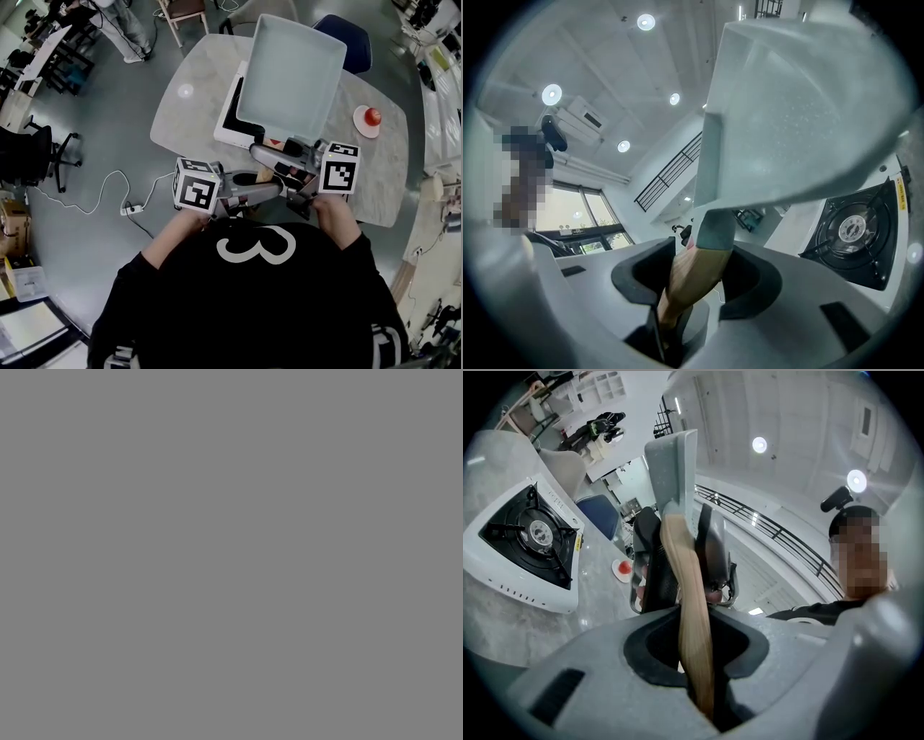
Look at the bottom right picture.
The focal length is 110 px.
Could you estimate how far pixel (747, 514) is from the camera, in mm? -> 2596mm
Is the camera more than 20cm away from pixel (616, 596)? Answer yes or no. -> yes
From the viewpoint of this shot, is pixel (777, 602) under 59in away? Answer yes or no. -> no
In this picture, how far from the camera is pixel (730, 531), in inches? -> 84.7in
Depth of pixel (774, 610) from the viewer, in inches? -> 93.4in
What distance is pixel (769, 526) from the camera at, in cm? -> 223.1cm
